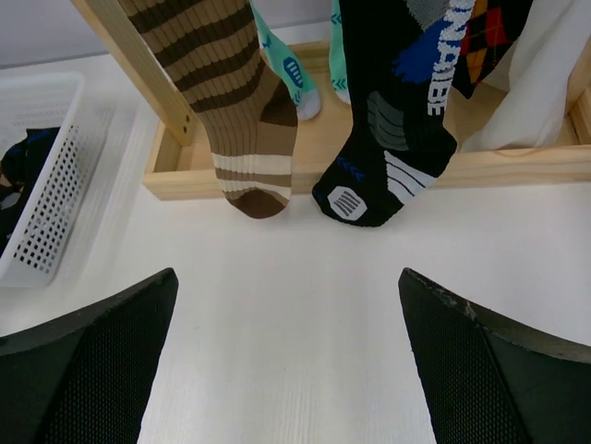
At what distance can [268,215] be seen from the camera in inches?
16.48

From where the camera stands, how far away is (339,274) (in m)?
0.429

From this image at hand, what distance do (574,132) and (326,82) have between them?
0.334 metres

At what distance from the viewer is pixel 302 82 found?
0.522 m

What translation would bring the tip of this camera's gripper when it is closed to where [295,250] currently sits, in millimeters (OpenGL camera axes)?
(4, -11, -305)

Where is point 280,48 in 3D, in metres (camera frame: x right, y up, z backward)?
(-0.021, 0.239, -0.488)

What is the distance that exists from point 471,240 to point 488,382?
14.49 inches

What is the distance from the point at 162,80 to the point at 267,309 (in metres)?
0.335

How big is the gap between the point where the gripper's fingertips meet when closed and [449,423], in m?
0.076

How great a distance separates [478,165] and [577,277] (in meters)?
0.154

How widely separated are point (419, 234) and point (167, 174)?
334mm

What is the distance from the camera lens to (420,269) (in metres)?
0.412

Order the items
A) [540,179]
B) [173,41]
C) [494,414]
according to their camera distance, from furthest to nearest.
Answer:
1. [540,179]
2. [173,41]
3. [494,414]

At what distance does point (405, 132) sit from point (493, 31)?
0.187 metres

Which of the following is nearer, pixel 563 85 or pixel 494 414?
pixel 494 414

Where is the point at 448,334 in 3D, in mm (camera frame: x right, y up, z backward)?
(44, -31, -103)

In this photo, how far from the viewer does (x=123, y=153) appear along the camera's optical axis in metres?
0.596

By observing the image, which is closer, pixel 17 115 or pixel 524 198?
pixel 524 198

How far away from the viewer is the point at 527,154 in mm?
391

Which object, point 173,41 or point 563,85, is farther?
point 563,85

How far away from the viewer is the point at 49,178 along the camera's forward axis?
18.78 inches

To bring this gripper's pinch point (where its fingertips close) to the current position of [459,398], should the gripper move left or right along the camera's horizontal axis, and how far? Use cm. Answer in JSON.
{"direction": "right", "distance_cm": 4.8}

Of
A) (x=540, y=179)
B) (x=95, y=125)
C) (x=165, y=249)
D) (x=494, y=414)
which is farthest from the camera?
(x=95, y=125)

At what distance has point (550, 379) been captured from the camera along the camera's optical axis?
0.206 feet

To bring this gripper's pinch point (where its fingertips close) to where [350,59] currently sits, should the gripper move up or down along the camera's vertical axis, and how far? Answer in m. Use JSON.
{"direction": "up", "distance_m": 0.129}

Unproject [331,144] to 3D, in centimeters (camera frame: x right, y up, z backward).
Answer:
(5.0, 11.3, -50.9)

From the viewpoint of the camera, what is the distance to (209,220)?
50.1 cm
